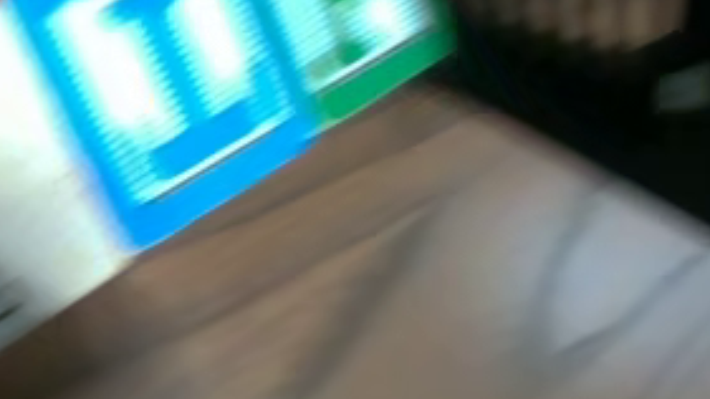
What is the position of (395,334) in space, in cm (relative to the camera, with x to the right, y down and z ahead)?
(0.7, 2.6, 15.7)

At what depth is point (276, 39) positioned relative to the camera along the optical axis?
0.102 metres

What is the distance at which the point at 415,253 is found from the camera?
16.3 centimetres

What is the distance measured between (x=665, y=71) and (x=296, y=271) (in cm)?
6.5

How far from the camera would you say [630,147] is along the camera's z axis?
0.126m

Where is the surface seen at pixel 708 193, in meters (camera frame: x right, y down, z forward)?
(0.051, -0.001, 0.122)

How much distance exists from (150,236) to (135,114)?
0.043ft

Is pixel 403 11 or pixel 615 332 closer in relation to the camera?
pixel 403 11

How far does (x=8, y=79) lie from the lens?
7.9 cm

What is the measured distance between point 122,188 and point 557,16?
0.075 m

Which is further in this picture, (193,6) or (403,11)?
(403,11)

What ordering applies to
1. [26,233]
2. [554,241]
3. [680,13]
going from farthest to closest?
[554,241]
[680,13]
[26,233]

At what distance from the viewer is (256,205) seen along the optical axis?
0.447 ft

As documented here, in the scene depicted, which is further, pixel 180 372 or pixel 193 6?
pixel 180 372

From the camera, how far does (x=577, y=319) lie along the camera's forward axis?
0.201 metres

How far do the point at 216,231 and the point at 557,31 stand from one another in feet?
0.202

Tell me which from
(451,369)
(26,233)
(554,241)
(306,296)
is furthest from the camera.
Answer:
(554,241)

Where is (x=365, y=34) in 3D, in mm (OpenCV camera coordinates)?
(1, -22, 113)

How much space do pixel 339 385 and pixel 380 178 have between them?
4.0 centimetres

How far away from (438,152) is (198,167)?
0.084m

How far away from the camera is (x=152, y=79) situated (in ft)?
0.294

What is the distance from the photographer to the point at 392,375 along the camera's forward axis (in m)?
0.156

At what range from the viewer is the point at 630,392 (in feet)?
0.708
